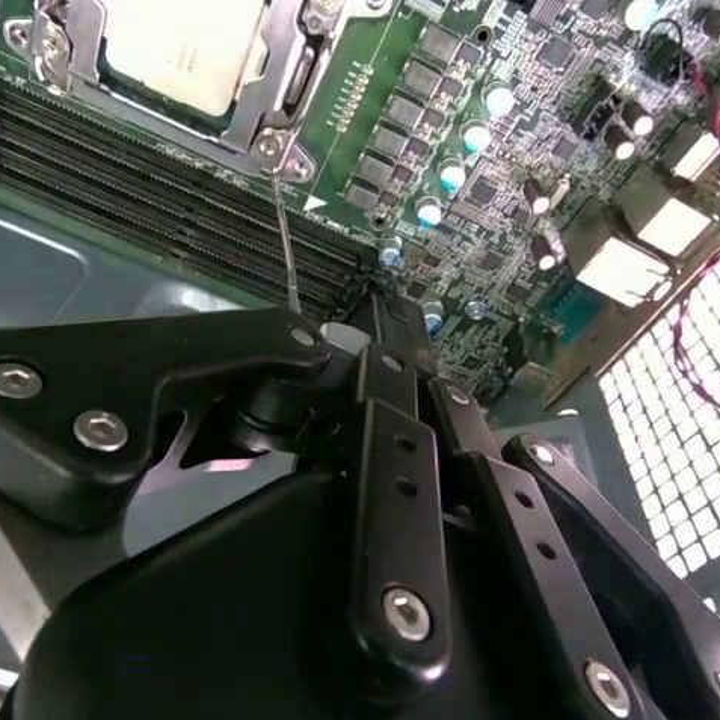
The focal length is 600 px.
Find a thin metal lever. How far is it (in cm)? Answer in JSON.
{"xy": [286, 227], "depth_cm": 21.4}
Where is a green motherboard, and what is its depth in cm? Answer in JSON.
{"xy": [495, 195], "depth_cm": 20.3}
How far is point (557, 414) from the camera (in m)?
0.214
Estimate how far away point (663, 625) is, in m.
0.090
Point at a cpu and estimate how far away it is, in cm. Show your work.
Location: (169, 55)
Endpoints: (106, 58), (243, 58)
Size in pixels = 243 − 106 = 137 px
Physical size ≈ 4.2 cm
Depth = focal length × physical size / size in pixels = 600 × 4.2 / 137 = 18.4 cm
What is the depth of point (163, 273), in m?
0.234
